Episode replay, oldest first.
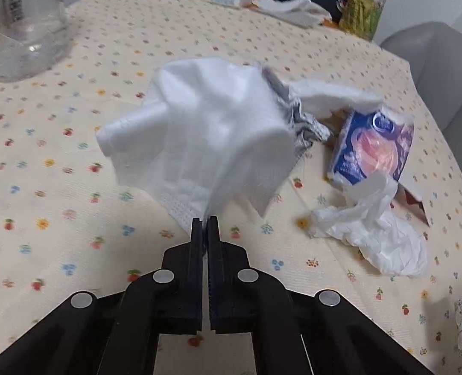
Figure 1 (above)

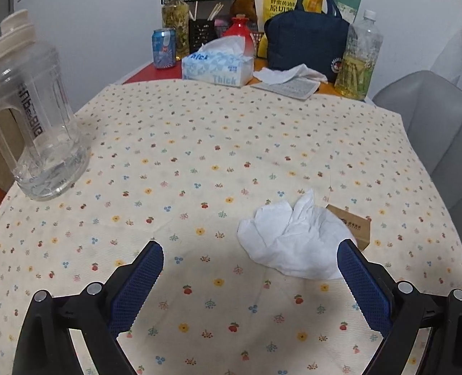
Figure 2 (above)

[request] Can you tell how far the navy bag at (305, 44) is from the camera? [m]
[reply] 0.44
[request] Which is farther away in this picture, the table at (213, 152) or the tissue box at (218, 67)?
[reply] tissue box
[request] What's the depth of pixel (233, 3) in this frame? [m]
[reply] 0.58
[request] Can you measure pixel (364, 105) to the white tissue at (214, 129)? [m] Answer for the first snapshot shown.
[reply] 0.12
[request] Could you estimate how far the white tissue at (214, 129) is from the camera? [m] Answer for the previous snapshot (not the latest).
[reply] 0.10
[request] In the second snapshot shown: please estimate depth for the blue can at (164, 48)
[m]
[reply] 0.48
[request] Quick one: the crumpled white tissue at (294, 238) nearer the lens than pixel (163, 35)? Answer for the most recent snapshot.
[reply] Yes.
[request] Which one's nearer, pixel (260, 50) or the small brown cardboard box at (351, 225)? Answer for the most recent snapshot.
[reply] small brown cardboard box at (351, 225)
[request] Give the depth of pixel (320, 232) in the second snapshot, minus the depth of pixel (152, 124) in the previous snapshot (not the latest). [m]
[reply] 0.06
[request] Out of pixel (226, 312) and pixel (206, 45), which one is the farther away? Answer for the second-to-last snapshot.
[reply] pixel (206, 45)
